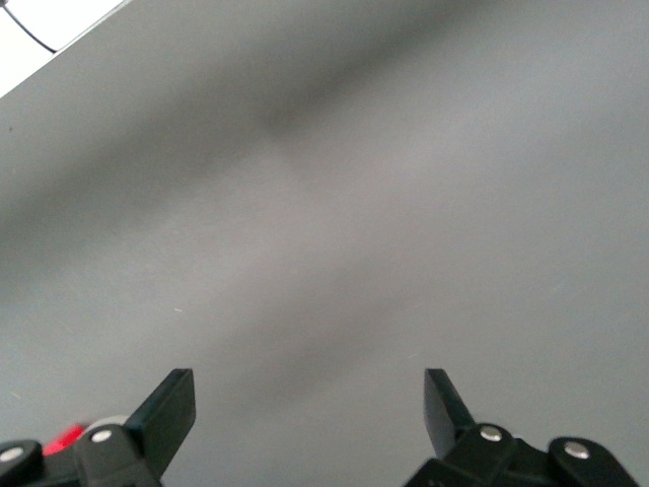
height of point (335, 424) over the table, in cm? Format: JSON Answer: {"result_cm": 0.0}
